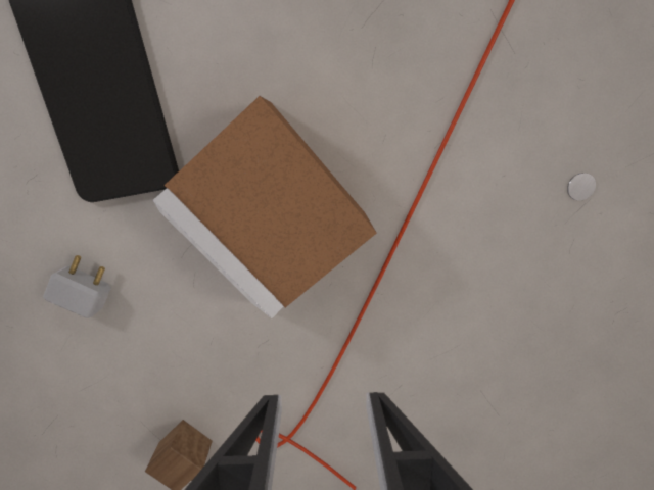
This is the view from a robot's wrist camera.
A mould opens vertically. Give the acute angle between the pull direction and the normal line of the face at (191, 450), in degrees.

90°.

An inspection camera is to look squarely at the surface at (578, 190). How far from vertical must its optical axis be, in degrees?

0°.

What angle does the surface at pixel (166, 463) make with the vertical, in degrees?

90°.

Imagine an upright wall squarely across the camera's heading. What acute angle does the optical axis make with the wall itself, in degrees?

16°.

